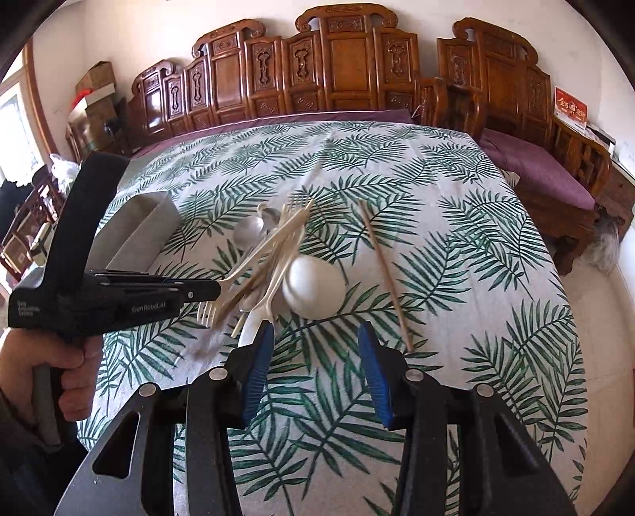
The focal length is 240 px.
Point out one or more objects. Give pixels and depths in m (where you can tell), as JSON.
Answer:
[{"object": "grey rectangular tray", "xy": [139, 230], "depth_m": 0.251}, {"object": "thin pale utensil", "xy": [256, 257], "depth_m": 0.251}, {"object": "metal spoon", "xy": [248, 230], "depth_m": 0.279}, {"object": "white plastic spoon", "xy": [258, 319]}, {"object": "leaf-print tablecloth", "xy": [456, 278], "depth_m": 0.215}]

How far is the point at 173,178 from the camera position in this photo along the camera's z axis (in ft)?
1.55

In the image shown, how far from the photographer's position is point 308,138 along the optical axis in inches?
19.42

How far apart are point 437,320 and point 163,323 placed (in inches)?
10.54

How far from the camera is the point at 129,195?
48.1 centimetres

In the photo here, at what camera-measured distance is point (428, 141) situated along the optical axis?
44.5 centimetres

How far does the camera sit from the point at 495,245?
235 mm

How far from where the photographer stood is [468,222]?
0.27 m

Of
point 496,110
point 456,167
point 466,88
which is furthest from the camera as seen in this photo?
point 496,110

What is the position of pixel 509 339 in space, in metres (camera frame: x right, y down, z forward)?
(0.175, 0.065, 0.163)

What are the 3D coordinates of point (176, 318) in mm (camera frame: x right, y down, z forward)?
(-145, 53, 220)

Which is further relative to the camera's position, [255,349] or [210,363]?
[210,363]

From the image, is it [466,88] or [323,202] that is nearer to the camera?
[323,202]

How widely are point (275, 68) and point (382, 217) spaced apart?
1.26 meters

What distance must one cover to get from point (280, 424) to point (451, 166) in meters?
0.46

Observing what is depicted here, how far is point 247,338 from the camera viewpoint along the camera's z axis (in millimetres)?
187

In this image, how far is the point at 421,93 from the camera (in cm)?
73.1

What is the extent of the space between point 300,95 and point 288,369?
1319 millimetres
